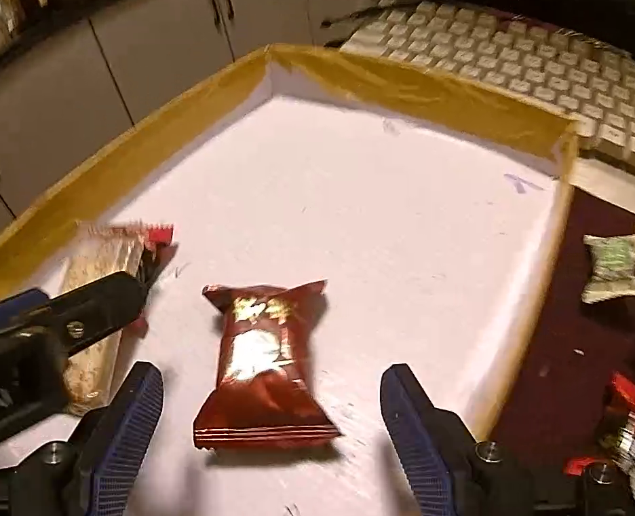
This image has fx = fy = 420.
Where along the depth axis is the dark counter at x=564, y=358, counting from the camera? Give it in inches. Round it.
About 6 in.

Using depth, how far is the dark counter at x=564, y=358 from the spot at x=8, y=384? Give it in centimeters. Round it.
About 20 cm.

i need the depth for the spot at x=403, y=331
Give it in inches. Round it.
About 7 in.

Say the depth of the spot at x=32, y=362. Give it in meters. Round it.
About 0.07 m.

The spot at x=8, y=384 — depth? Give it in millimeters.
About 66 mm.

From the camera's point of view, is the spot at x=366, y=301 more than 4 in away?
Yes.

